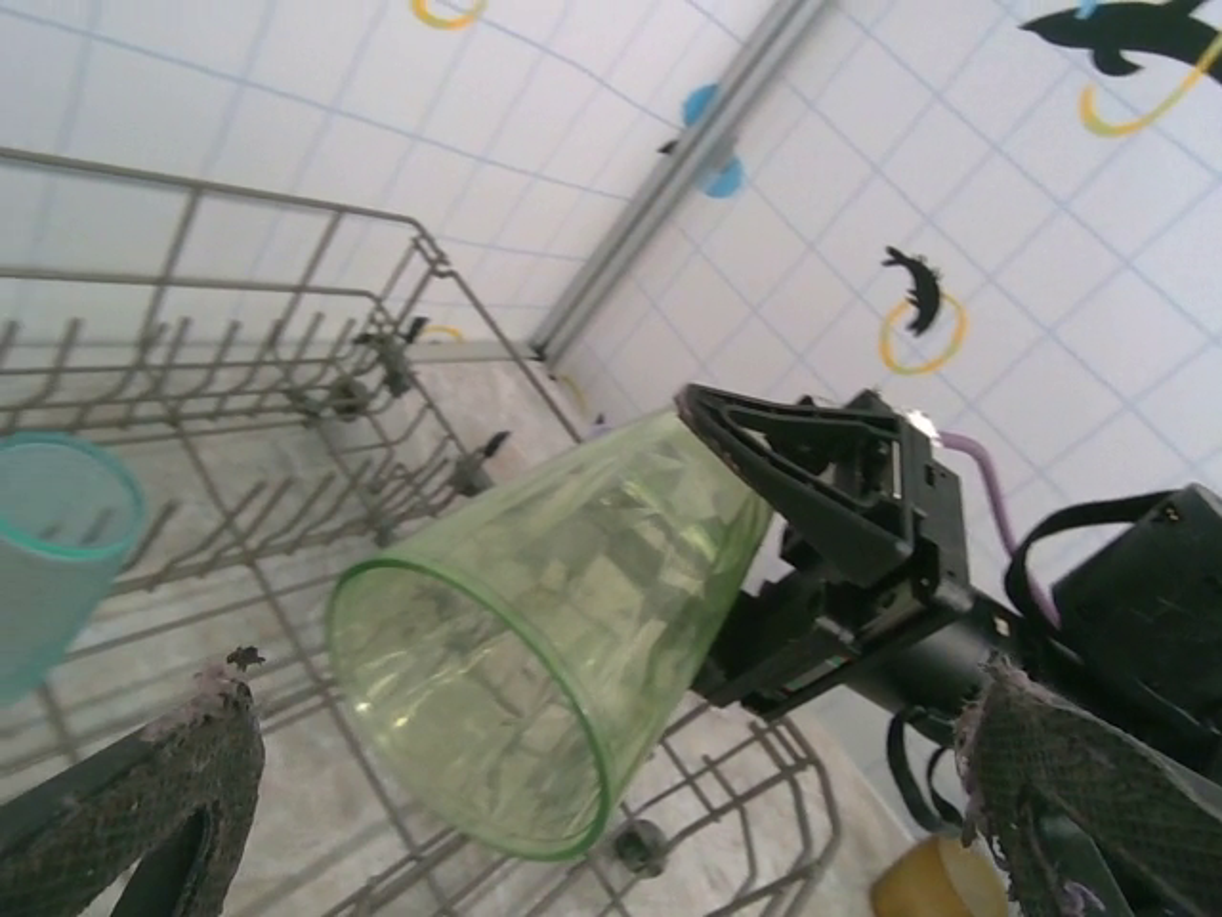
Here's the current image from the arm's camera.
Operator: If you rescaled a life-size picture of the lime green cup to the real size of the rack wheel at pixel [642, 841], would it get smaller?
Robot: Yes
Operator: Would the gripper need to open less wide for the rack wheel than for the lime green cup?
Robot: Yes
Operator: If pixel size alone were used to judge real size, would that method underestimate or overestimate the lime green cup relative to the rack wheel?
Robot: Overestimate
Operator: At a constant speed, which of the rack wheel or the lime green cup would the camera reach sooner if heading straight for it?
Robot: The lime green cup
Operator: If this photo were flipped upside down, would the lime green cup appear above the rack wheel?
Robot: No
